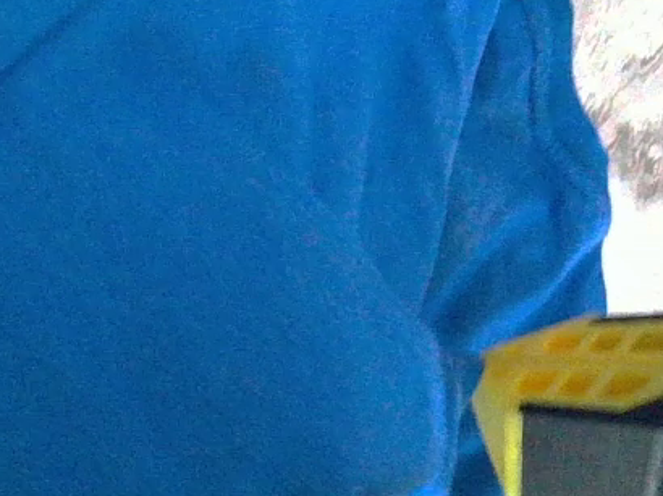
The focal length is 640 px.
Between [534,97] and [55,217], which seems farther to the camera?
[534,97]

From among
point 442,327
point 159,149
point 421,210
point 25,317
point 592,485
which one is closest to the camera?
point 25,317

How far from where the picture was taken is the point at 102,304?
106 mm

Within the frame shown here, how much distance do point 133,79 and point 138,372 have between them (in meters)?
0.059

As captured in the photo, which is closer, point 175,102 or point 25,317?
point 25,317

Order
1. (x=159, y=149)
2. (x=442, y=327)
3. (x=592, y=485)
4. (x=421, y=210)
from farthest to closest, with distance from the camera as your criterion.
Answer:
(x=442, y=327) → (x=421, y=210) → (x=592, y=485) → (x=159, y=149)

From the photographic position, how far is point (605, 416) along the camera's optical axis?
0.469 feet

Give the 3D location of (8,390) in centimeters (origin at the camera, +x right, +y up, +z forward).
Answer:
(-5.3, -2.3, 9.8)

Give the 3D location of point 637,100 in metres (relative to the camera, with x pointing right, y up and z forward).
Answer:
(0.128, 0.061, 0.283)

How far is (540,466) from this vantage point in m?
0.160

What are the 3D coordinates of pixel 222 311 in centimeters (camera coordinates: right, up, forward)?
(-1.9, -1.1, 11.0)

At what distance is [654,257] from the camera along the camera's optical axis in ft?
1.050

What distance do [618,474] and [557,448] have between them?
0.015 m

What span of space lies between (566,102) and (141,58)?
0.163 meters

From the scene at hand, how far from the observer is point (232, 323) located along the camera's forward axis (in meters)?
0.109

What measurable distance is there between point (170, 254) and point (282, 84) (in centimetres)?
5.2

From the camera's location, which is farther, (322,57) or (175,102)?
(322,57)

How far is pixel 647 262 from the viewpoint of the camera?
31.6cm

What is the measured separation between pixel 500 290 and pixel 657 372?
79 mm

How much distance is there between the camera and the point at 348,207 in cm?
15.6

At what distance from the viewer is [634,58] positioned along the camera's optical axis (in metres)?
0.276

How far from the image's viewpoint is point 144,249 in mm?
113

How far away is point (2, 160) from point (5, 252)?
0.017 m
